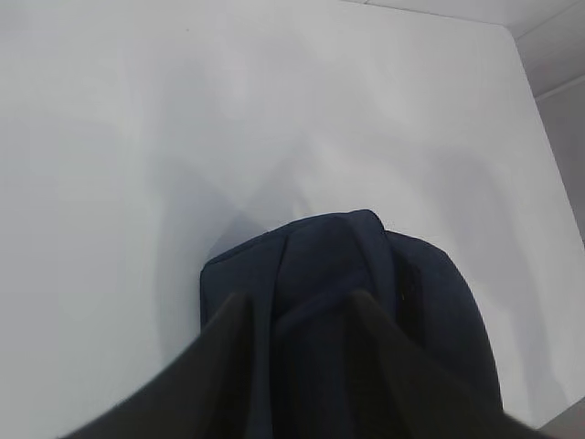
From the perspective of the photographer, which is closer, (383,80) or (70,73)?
(70,73)

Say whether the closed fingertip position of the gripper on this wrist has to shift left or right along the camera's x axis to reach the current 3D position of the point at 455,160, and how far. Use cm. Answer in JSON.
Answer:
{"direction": "right", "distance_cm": 17.6}

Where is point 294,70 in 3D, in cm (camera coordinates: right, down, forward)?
(0.0, -12.2, 40.5)

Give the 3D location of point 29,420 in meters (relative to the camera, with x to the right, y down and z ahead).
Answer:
(-0.153, 0.123, 0.260)

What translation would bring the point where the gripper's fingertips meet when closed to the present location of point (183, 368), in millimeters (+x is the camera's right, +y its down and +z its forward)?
(-22, -4, -39)

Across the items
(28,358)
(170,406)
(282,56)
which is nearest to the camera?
(170,406)

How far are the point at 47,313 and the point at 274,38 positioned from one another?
282 millimetres

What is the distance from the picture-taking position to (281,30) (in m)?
0.408

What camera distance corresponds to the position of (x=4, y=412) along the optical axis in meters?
0.255

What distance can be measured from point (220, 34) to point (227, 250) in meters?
0.180

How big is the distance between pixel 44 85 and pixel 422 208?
0.348 metres

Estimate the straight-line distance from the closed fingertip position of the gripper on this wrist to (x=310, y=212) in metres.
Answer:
0.265

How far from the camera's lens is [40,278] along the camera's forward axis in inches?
10.95

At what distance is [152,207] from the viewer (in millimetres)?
321

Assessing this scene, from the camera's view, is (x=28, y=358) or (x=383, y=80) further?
(x=383, y=80)

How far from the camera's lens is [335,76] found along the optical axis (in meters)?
0.431

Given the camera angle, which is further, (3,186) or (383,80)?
(383,80)

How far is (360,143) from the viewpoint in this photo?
16.96 inches

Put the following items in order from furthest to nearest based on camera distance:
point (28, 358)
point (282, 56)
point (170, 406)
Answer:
1. point (282, 56)
2. point (28, 358)
3. point (170, 406)

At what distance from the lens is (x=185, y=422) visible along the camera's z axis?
2.52 inches

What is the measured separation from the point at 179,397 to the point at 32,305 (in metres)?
0.248

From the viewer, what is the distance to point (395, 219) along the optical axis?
0.438 meters

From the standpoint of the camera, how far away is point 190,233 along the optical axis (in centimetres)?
33.1

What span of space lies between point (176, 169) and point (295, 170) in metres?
0.101

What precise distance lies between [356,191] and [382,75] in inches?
5.34

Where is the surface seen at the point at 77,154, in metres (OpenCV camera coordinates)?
(-0.146, -0.035, 0.303)

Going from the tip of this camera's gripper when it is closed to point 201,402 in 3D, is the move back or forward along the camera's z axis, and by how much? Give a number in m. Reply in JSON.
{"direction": "back", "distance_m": 0.050}
